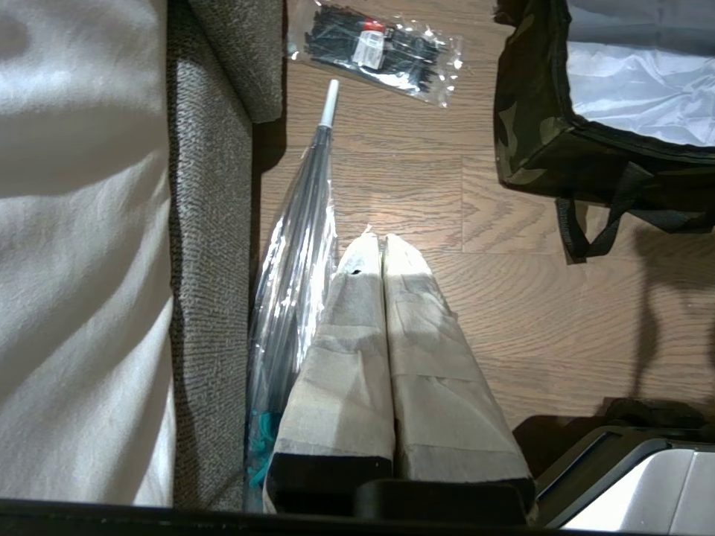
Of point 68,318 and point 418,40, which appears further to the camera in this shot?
point 418,40

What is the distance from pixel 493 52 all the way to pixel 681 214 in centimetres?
33.0

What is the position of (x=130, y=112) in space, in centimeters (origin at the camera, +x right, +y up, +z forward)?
(-11.6, 7.9, 23.8)

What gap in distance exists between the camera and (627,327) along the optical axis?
0.649m

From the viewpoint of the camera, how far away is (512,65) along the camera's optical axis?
0.616m

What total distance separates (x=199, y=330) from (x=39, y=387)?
0.163 metres

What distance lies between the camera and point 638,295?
0.650 m

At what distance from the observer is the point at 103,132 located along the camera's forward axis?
0.703 ft

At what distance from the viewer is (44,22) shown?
0.577ft

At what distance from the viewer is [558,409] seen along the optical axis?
64.6 cm

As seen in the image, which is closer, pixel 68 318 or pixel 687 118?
pixel 68 318

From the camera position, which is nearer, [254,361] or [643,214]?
[254,361]

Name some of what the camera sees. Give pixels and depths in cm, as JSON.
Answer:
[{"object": "sofa", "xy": [214, 260], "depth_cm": 37.5}]

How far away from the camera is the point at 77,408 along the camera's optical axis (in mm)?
199

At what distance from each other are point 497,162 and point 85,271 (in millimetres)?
577

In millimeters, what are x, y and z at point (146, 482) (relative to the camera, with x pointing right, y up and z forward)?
(-116, -118, 254)

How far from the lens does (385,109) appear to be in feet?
2.197

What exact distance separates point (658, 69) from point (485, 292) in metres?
0.385
